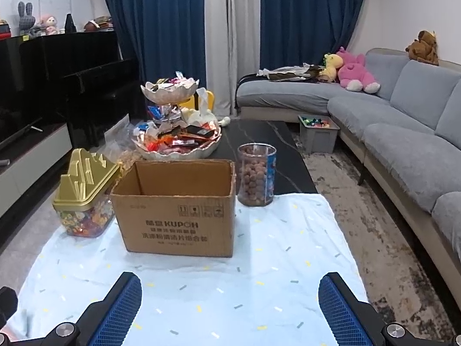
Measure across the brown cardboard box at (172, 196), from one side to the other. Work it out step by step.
True span ≈ 20.4 cm
Opposite edges: (171, 254), (174, 161)
Apparent span = √((174 - 171)² + (254 - 161)²) = 93 px
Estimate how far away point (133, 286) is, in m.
0.11
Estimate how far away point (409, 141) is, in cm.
103.6
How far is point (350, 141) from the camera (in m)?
1.64
